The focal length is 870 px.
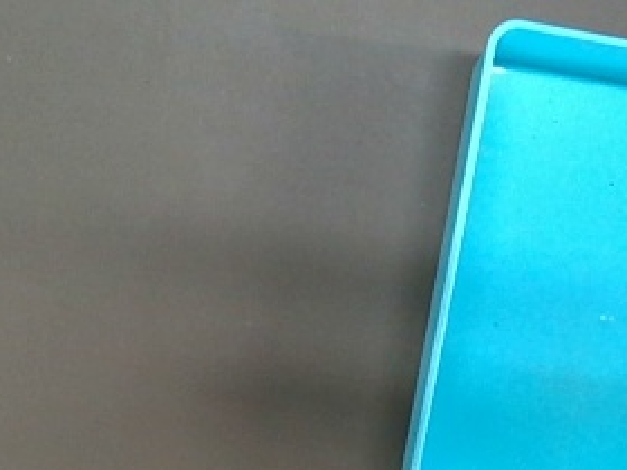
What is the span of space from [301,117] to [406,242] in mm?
100

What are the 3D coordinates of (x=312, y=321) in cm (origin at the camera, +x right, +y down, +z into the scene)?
(0.0, 5.4, 54.5)

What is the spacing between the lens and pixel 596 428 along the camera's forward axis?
1.789 feet

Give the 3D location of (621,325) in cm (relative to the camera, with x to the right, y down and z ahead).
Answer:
(19.5, 5.7, 53.7)

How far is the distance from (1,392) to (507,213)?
33.9cm

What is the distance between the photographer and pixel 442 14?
20.43 inches

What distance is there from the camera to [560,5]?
516 mm

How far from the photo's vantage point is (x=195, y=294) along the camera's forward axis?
0.55 metres

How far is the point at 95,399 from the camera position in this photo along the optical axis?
1.825ft

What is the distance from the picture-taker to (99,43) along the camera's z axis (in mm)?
529

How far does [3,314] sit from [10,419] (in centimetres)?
6.9

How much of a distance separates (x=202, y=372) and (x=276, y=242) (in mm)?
96

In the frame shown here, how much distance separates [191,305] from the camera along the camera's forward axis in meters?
0.55

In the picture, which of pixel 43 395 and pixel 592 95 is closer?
pixel 592 95

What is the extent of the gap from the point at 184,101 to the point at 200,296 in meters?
0.12

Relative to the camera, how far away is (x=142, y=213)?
21.28 inches

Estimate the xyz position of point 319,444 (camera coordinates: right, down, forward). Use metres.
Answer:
(0.004, 0.134, 0.554)

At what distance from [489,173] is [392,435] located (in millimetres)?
177

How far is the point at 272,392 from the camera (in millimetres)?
551
